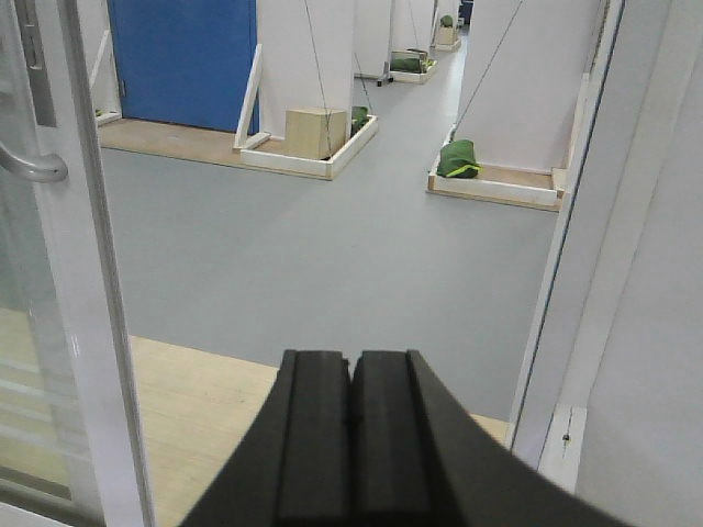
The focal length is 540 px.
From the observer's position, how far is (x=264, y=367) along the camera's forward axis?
1.48 meters

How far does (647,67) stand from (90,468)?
0.95 meters

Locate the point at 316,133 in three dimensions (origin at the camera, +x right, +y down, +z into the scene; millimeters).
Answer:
(-153, -603, 2914)

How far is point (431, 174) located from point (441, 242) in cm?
64.6

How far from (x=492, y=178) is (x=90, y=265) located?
8.563 ft

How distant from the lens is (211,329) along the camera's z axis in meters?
1.65

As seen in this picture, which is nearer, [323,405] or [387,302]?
[323,405]

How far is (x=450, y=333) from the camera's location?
172.2 cm

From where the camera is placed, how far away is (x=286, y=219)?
240.9 cm

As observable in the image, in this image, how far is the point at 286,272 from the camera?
6.525ft

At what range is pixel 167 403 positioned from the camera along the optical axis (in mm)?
1348

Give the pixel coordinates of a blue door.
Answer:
[181,60]

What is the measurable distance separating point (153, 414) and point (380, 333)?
27.47 inches

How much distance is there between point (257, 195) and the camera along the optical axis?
2626 millimetres

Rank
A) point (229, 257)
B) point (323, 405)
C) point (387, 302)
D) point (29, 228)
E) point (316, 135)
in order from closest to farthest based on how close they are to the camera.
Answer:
point (323, 405), point (29, 228), point (387, 302), point (229, 257), point (316, 135)

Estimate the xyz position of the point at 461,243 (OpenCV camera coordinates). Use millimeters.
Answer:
(493, -10, 2298)

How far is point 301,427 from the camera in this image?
0.287ft

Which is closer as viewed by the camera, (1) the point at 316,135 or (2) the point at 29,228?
(2) the point at 29,228
